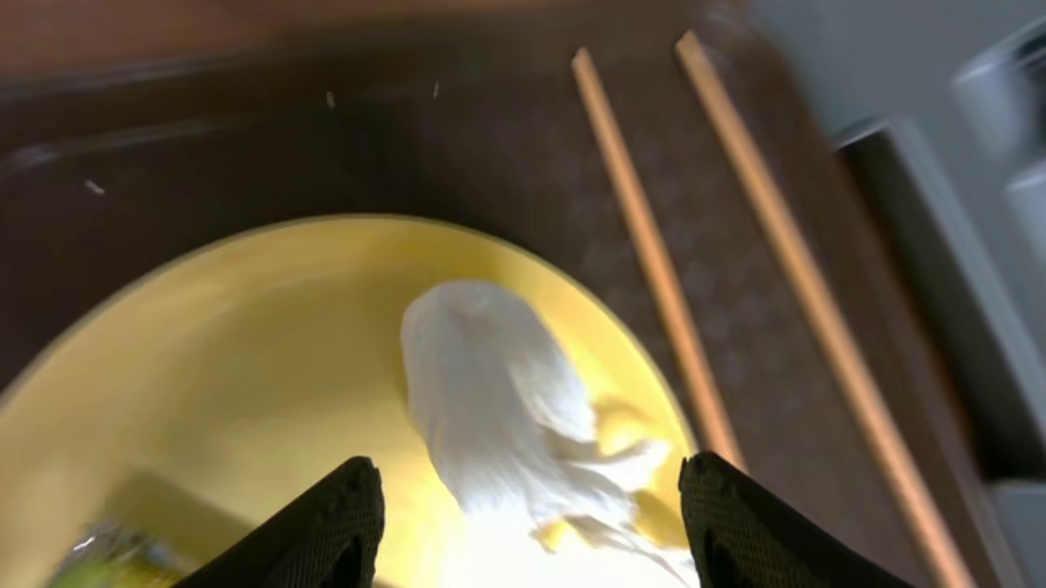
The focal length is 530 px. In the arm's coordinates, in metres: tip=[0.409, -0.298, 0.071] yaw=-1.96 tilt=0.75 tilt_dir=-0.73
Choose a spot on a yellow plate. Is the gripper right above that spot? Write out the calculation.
Yellow plate: at (216, 389)
Where the gripper would land: (470, 464)
Gap right in the picture ~ -0.066 m
Gap up in the picture ~ 0.018 m
Picture right, in the arm's axes = (cos(yaw), sin(yaw)) = (cos(-1.96), sin(-1.96)) = (-0.379, -0.925)
Picture up, in the arm's axes = (-sin(yaw), cos(yaw)) = (0.925, -0.379)
Move = gap right * picture right + gap up * picture up = -0.066 * (-0.379, -0.925) + 0.018 * (0.925, -0.379) = (0.042, 0.054) m
New position = tip + move = (0.409, -0.298) + (0.042, 0.054) = (0.451, -0.244) m
Distance to move = sqrt(0.042**2 + 0.054**2) = 0.068 m
Lined up (within 0.02 m)? 0.068 >= 0.02, so no
